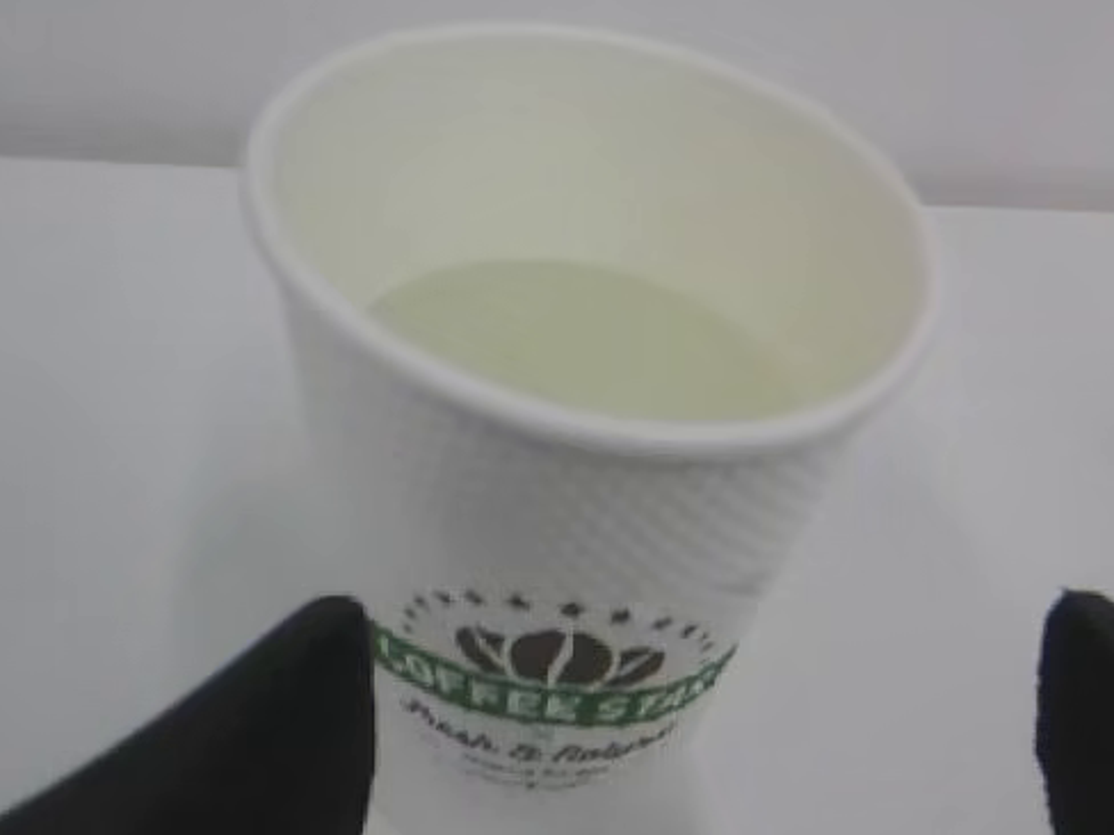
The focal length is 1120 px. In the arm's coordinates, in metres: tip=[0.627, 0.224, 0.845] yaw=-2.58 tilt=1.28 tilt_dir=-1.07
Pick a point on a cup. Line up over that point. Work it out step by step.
Cup: at (560, 566)
Spot straight below the gripper: below the picture
Error right in the picture: about -0.017 m
Error up in the picture: about 0.010 m
Picture right, in the arm's axes = (cos(yaw), sin(yaw)) = (cos(-2.58), sin(-2.58)) = (-0.846, -0.533)
Picture up, in the arm's axes = (-sin(yaw), cos(yaw)) = (0.533, -0.846)
Move = error right * picture right + error up * picture up = -0.017 * (-0.846, -0.533) + 0.010 * (0.533, -0.846) = (0.020, 0.001) m
Goal = tip + move = (0.627, 0.224) + (0.020, 0.001) = (0.647, 0.225) m
Distance to move = sqrt(0.020^2 + 0.001^2) = 0.02002 m
Already lined up (within 0.02 m)? 0.02002 >= 0.02, so no
